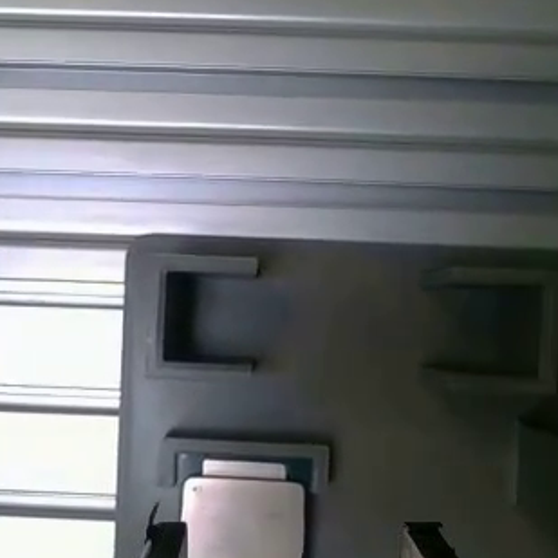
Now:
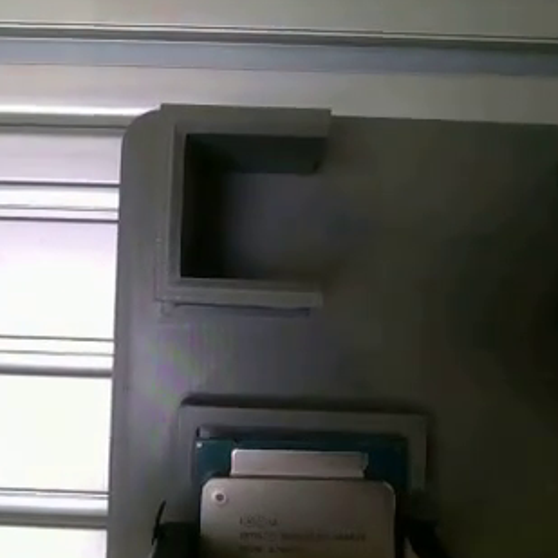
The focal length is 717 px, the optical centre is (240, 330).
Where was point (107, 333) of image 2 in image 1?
[115, 385]
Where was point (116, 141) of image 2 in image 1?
[122, 252]
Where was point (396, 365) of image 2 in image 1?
[311, 408]
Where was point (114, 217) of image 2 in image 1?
[121, 304]
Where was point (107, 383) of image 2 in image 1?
[115, 420]
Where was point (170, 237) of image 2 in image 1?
[157, 336]
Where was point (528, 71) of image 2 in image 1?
[405, 205]
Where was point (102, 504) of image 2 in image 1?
[111, 503]
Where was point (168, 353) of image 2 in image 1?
[157, 399]
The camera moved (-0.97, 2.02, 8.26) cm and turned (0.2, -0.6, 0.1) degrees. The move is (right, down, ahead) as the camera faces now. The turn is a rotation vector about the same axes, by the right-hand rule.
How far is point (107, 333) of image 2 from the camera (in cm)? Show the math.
Match in image 1: (115, 385)
Lens distortion: small
With the camera's turn undone = (115, 385) rotated by (-0.2, 0.6, -0.1) degrees = (123, 388)
Shift in y = 388 − 333 = 55 px
Pixels from centre = 388 − 330 = 58 px
Depth = (focal length × move down − pixels from centre × move ahead) / shift = (717 × 2.02 − 58 × 8.26) / 55 = (1448.34 − 479.08) / 55 = 969.26 / 55 = 17.6 cm
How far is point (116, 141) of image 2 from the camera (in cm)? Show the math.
Match in image 1: (122, 252)
Lens distortion: small
With the camera's turn undone = (122, 252) rotated by (-0.2, 0.6, -0.1) degrees = (130, 255)
Shift in y = 255 − 141 = 114 px
Pixels from centre = 255 − 330 = -75 px
Depth = (focal length × move down − pixels from centre × move ahead) / shift = (717 × 2.02 − (-75) × 8.26) / 114 = (1448.34 − (-619.5)) / 114 = 2067.84 / 114 = 18.1 cm
